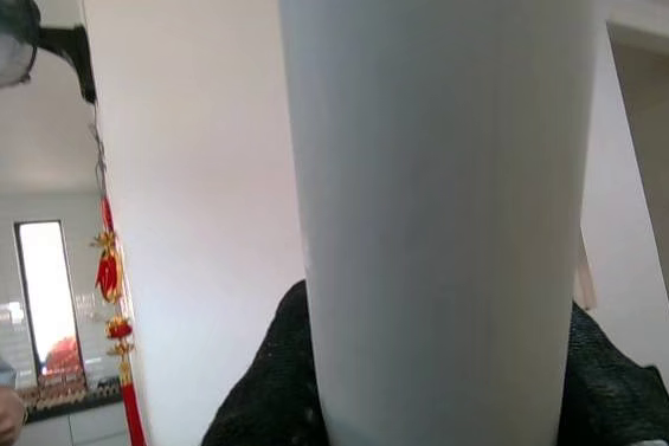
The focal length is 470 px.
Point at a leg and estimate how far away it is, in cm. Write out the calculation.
Pixel: (438, 262)
Endpoints: (307, 283), (572, 283)
Apparent size = 572 − 307 = 265 px
Actual size ≈ 3.3 cm
Depth = focal length × actual size ÷ apparent size = 470 × 3.3 ÷ 265 = 5.9 cm
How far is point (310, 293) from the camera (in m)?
0.060
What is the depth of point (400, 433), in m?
0.056
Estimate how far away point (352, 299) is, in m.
0.055
